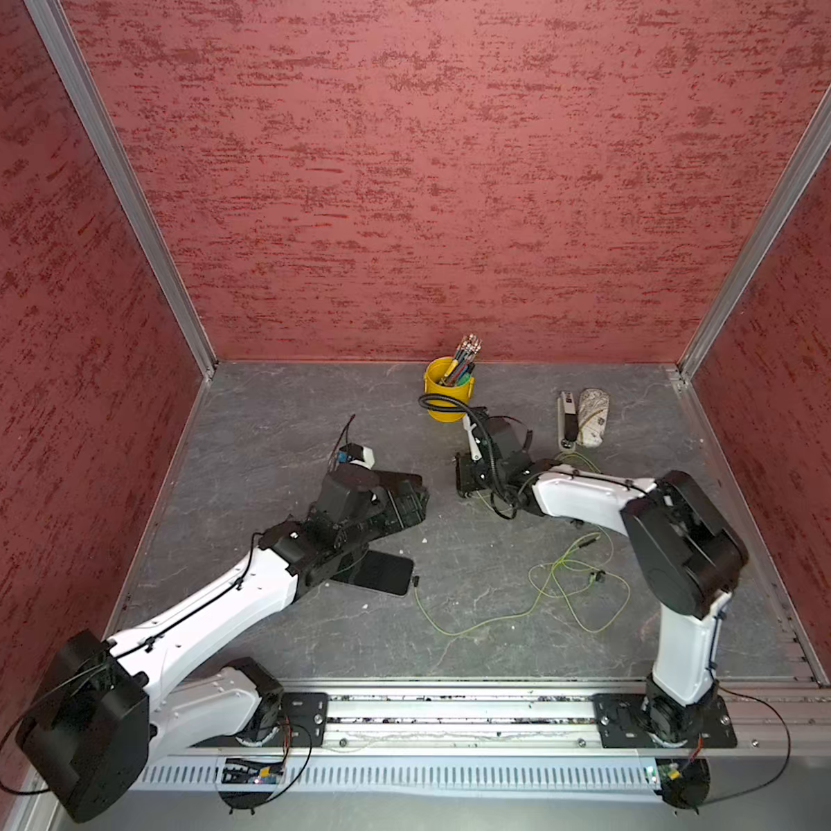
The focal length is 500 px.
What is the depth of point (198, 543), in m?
0.944
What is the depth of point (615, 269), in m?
1.064
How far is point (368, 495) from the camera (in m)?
0.641
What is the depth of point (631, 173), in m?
0.900
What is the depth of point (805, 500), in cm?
90.0
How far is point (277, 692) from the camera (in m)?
0.669
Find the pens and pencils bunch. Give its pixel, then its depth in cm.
(460, 370), 104.9 cm
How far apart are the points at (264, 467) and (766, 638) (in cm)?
97.5
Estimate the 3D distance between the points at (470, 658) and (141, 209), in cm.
99.4
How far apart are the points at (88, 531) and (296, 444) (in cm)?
40.2
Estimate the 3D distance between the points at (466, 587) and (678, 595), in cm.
42.8
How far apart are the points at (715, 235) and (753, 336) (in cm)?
22.6
